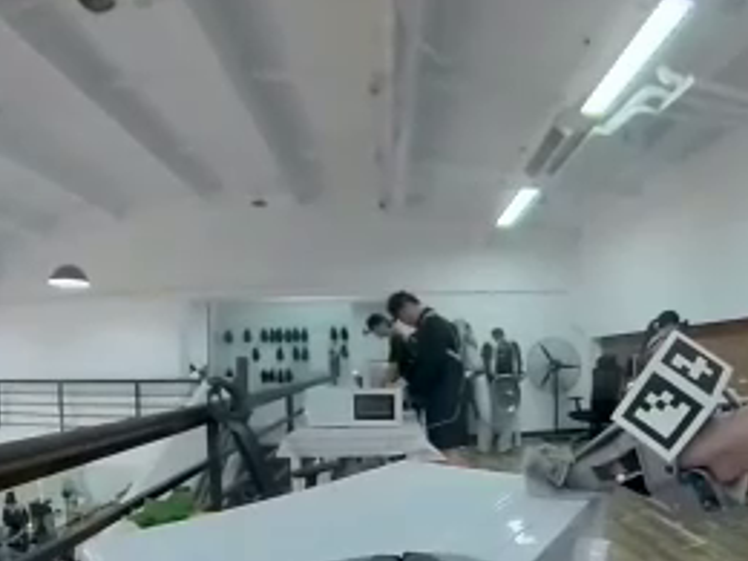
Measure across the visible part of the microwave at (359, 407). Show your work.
Real span ≈ 62.5 cm
Endpoints: (306, 407), (401, 407)
Apparent span = 401 − 306 = 95 px
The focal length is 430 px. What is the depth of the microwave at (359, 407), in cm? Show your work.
Distance = focal length × real span / apparent span = 430 × 62.5 / 95 = 282.9 cm
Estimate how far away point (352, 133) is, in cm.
443.7
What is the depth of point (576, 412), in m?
5.369
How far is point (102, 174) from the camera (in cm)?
491.7
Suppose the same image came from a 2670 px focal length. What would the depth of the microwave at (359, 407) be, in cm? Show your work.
Distance = focal length × real span / apparent span = 2670 × 62.5 / 95 = 1756.6 cm
